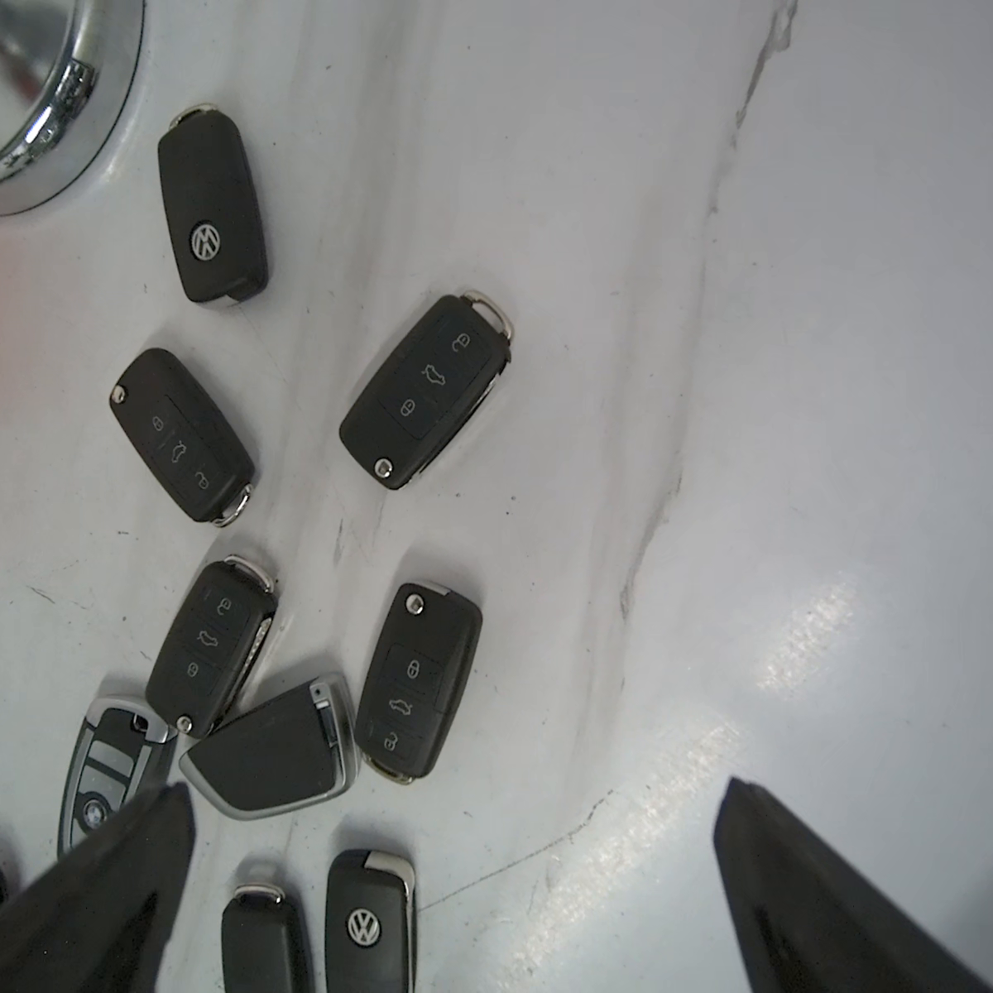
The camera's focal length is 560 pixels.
- Reading the photo as a north-up map, which of the VW key fob at (369, 942) or the black flip car key at (424, 653) would you reach first when walking in from its northern edge?
= the black flip car key
- Tearing strips off a print of this image starting at its top, which of the buttoned car key at (419, 401) or the VW key fob at (369, 942) is torn away first?
= the buttoned car key
